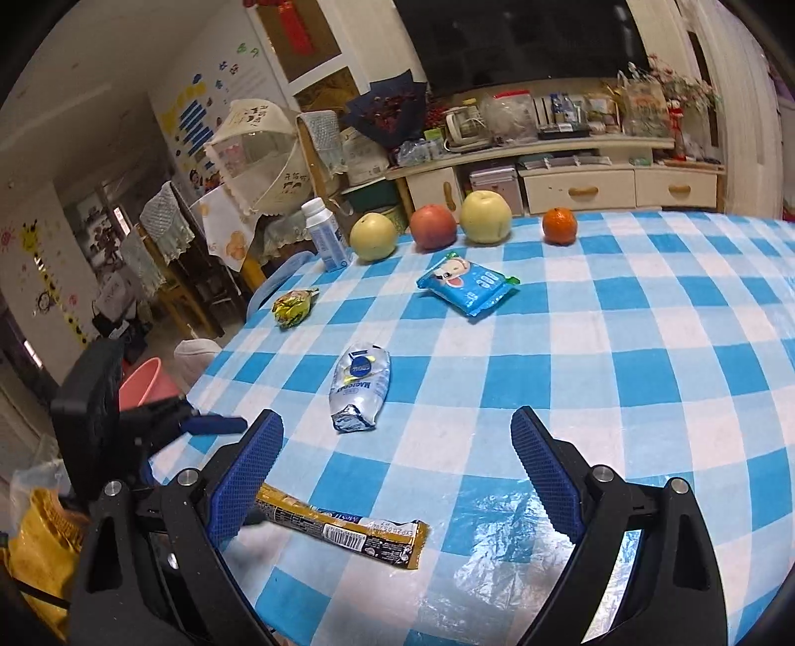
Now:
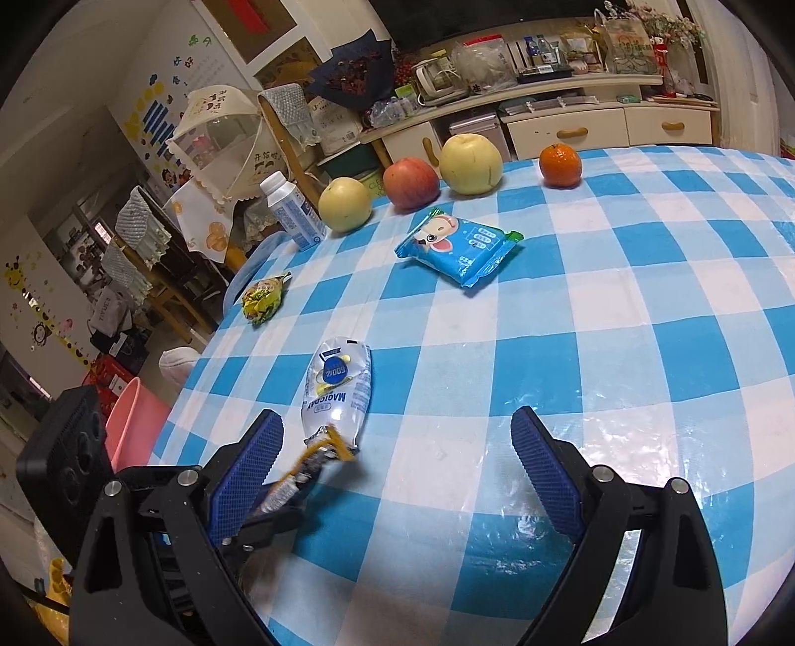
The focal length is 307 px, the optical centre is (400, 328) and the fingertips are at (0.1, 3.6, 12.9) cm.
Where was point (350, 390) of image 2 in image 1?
[373, 381]
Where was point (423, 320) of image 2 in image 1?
[434, 337]
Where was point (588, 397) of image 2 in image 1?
[555, 399]
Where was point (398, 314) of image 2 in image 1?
[414, 332]
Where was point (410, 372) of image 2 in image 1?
[421, 374]
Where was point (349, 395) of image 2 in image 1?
[373, 384]
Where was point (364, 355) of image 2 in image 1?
[386, 358]
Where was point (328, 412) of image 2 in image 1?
[354, 395]
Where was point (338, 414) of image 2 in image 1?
[362, 397]
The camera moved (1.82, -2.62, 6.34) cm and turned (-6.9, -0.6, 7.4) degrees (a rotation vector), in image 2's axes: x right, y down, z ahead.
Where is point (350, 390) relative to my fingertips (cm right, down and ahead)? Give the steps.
Match in image 1: (373, 381)
Lens distortion: small
Corrected for the turn = (373, 381) rotated by (6.9, 0.6, -7.4) degrees = (381, 346)
Disparity in y = 346 − 390 = -44 px
Pixels from centre = 346 − 328 = 18 px
Depth = (focal length × move down − pixels from centre × move ahead) / disparity = (307 × (-2.62) − 18 × 6.34) / (-44) = (-804.34 − 114.12) / (-44) = -918.46 / (-44) = 20.9 cm
Right of the camera = (x − centre x) × depth / focal length = (350 − 400) × 20.9 / 307 = -3.4 cm
Down from the camera = (y − centre y) × depth / focal length = (390 − 328) × 20.9 / 307 = 4.2 cm
From the fingertips = (right, down, depth) − fingertips = (-3.4, 4.2, 20.9) − (0.1, 3.6, 12.9) = (-3.5, 0.6, 8.0) cm
Between the fingers? no
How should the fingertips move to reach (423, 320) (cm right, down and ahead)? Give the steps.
Match in image 1: (434, 337)
Lens distortion: small
Corrected for the turn = (434, 337) rotated by (6.9, 0.6, -7.4) degrees = (436, 295)
Disparity in y = 295 − 320 = -25 px
Pixels from centre = 295 − 328 = -33 px
Depth = (focal length × move down − pixels from centre × move ahead) / disparity = (307 × (-2.62) − (-33) × 6.34) / (-25) = (-804.34 − (-209.22)) / (-25) = -595.12 / (-25) = 23.8 cm
Right of the camera = (x − centre x) × depth / focal length = (423 − 400) × 23.8 / 307 = 1.8 cm
Down from the camera = (y − centre y) × depth / focal length = (320 − 328) × 23.8 / 307 = -0.6 cm
From the fingertips = (right, down, depth) − fingertips = (1.8, -0.6, 23.8) − (0.1, 3.6, 12.9) = (1.7, -4.2, 10.9) cm
Between the fingers? no
